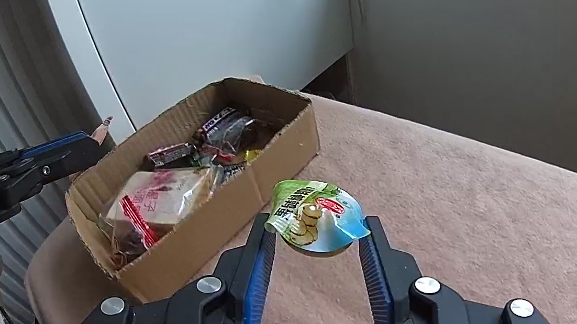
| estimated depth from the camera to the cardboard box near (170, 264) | 22.2 cm |
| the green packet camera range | 10.7 cm |
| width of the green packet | 3.5 cm |
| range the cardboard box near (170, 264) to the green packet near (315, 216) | 17.6 cm |
